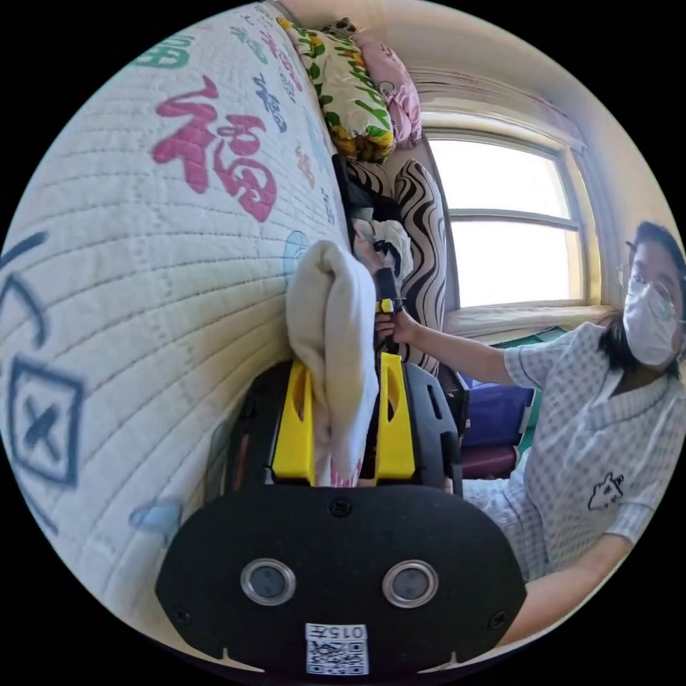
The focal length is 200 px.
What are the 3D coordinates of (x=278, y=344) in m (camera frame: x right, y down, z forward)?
(-0.041, -0.004, 0.115)

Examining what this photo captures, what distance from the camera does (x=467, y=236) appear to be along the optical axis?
3.575 ft

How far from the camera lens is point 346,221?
0.443 meters

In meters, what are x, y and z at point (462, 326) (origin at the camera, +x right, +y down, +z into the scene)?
(0.614, -0.127, 0.959)

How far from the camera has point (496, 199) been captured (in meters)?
0.931

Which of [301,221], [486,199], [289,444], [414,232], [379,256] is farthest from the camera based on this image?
[486,199]

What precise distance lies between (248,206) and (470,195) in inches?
62.93

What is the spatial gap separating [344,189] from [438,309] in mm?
477

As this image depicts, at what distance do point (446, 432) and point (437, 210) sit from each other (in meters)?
0.870

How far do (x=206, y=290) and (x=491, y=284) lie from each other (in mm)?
1588

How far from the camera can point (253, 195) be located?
0.292 feet

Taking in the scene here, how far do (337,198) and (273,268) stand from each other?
37.3cm

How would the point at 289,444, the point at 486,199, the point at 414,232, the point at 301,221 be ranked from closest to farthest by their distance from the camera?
the point at 289,444 < the point at 301,221 < the point at 414,232 < the point at 486,199

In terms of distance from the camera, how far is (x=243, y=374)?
8.4 cm

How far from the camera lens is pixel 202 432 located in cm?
5.6

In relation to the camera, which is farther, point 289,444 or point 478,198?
point 478,198

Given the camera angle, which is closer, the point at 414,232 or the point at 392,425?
the point at 392,425

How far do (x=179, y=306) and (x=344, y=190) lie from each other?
0.526 m

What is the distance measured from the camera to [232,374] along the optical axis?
0.077m

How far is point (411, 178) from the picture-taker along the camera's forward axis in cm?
60.2

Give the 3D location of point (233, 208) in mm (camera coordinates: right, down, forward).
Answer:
(-56, -70, 75)

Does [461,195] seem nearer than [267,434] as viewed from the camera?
No

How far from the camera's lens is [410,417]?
0.256 feet
